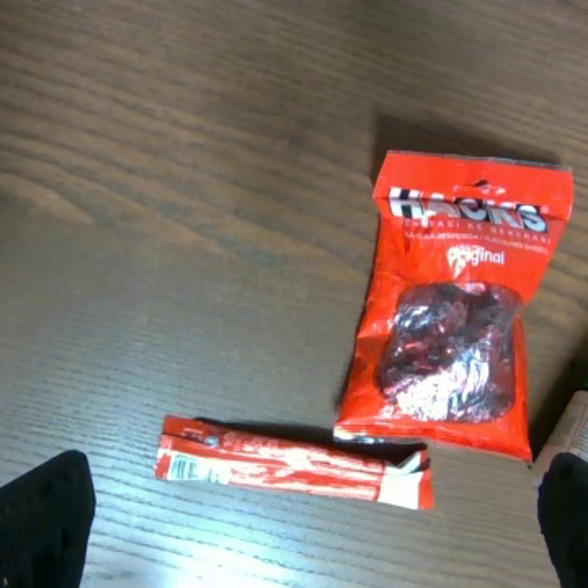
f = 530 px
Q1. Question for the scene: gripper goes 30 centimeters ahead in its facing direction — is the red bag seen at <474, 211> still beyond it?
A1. Nope.

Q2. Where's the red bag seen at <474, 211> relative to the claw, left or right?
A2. The red bag seen at <474, 211>? right.

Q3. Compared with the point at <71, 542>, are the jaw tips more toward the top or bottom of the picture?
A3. The jaw tips are nearer the top of the picture than the point at <71, 542>.

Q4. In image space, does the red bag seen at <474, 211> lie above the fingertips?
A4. Yep.

